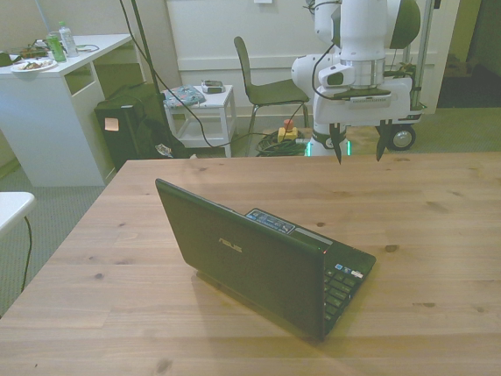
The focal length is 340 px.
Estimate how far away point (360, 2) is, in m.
0.586
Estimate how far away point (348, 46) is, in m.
0.633
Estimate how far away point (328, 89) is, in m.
0.667
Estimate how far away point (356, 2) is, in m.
0.590
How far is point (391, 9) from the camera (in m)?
0.667
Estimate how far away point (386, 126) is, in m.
0.717
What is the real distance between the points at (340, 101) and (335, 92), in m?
0.027
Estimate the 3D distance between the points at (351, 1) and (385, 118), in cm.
23.8
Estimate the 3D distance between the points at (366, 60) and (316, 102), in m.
0.121
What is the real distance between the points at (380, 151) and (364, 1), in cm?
29.8
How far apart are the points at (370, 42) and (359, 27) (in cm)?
3.4
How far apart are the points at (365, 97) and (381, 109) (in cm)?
4.2
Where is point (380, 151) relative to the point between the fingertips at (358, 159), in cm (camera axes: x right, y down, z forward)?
4.3, -1.6, -2.1
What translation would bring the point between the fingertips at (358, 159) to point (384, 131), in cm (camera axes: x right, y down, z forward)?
4.4, -5.6, -4.3
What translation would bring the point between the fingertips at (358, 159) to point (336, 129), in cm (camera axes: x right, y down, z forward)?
-5.6, -6.0, -4.4
